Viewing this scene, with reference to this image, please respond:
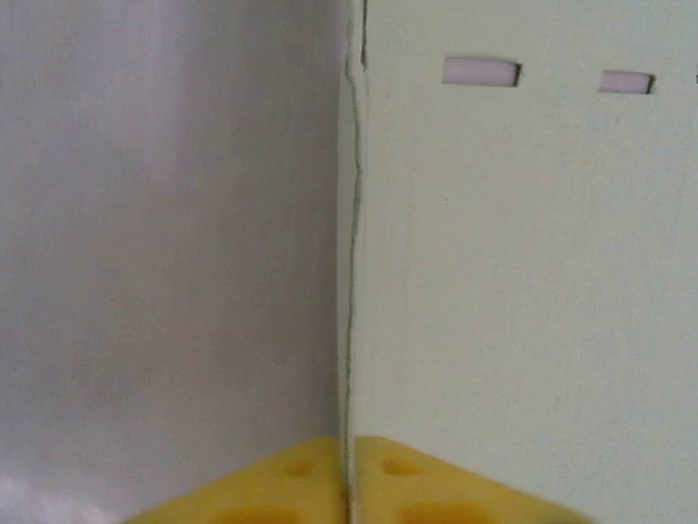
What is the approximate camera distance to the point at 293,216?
4.07 inches

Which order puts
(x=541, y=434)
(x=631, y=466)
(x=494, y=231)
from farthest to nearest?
(x=631, y=466)
(x=541, y=434)
(x=494, y=231)

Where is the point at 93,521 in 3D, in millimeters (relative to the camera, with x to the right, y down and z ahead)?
(-44, 45, 103)

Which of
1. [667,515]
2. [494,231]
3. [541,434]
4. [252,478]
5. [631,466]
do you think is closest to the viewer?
[252,478]

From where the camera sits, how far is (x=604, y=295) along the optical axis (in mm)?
152

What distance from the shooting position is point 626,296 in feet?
0.514

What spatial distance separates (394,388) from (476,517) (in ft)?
0.192

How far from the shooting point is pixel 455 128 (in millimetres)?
114

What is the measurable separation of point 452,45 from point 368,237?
39mm

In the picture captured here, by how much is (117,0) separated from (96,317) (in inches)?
1.84

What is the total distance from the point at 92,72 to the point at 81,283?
0.101ft

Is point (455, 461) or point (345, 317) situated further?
point (455, 461)

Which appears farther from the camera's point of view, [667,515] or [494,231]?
[667,515]

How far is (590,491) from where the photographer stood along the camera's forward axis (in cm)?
17.6

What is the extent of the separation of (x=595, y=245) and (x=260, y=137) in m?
0.091

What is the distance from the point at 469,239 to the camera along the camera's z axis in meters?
0.124

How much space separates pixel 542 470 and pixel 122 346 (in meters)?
0.120

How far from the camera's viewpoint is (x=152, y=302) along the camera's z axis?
0.095 metres

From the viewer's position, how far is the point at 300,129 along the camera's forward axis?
0.099 meters

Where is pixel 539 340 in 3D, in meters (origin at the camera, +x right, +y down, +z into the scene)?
(0.047, 0.019, 0.145)

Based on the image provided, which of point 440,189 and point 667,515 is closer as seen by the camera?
point 440,189

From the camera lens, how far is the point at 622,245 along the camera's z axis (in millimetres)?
150

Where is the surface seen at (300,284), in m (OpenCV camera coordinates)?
(-0.009, 0.004, 0.109)
